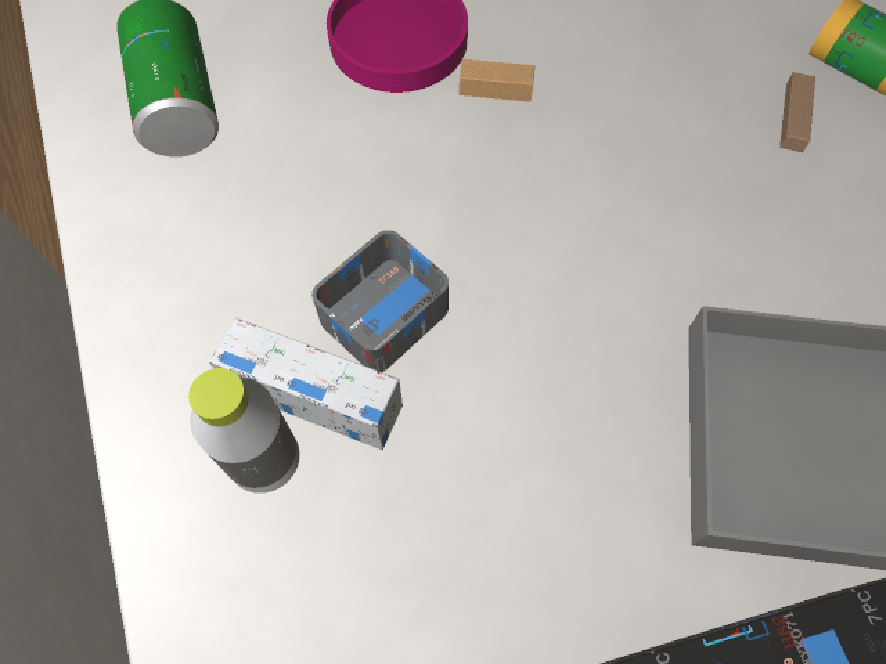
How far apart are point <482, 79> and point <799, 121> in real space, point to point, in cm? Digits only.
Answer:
26.8
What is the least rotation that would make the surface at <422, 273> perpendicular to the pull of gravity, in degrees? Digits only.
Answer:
89
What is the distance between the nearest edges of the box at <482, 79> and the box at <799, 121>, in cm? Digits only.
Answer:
21.4
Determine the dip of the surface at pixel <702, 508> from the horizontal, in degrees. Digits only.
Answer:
88
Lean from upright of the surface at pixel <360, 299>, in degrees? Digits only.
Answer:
90
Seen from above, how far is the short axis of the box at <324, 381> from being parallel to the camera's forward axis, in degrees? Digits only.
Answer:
22
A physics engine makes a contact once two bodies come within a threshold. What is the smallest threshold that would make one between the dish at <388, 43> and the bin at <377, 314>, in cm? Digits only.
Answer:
17.1
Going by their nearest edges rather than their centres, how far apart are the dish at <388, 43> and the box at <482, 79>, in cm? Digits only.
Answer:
1.0
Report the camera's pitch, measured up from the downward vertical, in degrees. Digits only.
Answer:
26
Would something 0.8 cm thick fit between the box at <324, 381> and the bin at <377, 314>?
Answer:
Yes
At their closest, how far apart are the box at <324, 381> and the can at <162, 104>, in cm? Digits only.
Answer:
18.8
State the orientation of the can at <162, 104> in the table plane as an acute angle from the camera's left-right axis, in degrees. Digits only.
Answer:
73
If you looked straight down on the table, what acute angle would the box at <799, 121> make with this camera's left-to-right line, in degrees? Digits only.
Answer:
75
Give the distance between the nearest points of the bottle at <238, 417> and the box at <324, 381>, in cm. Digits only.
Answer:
1.0
